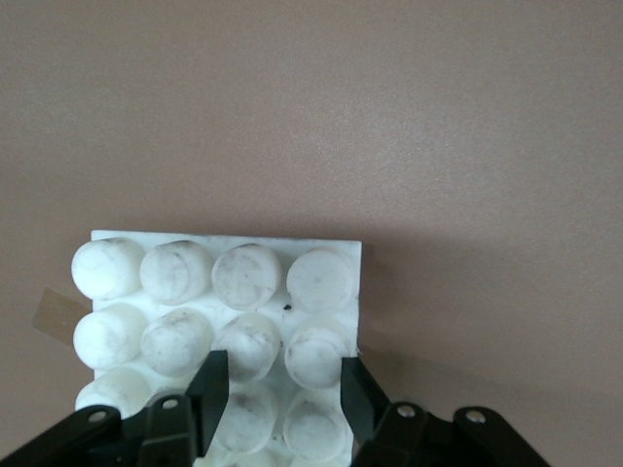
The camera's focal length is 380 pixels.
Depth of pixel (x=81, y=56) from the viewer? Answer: 17.2 cm
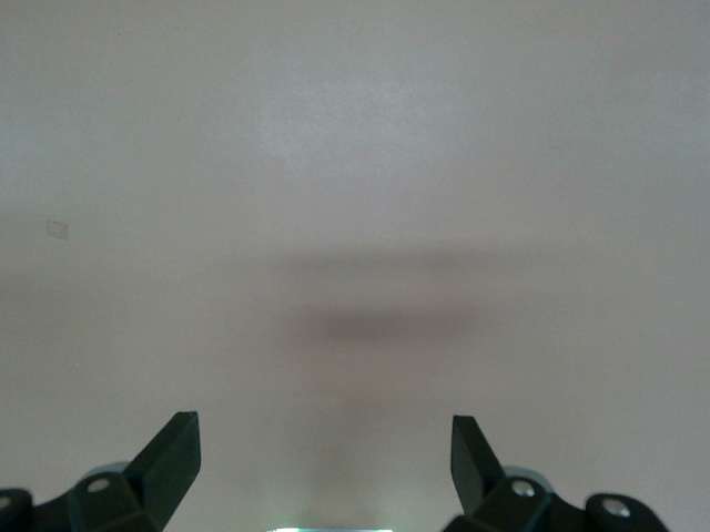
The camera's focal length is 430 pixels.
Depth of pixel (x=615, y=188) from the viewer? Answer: 53.2 cm
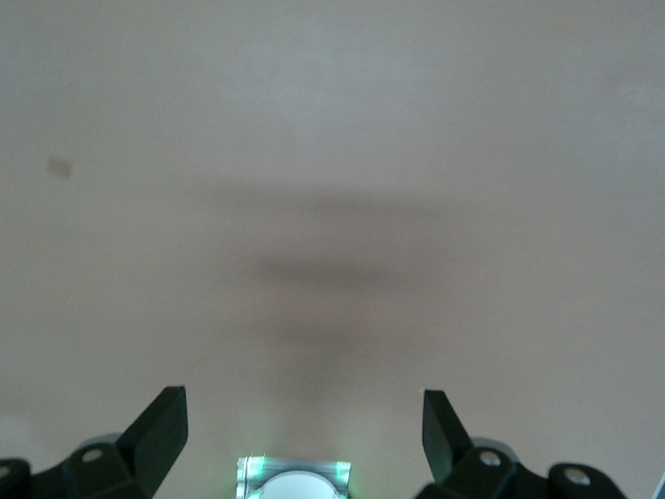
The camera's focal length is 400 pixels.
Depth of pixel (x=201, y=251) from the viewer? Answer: 56.6 cm
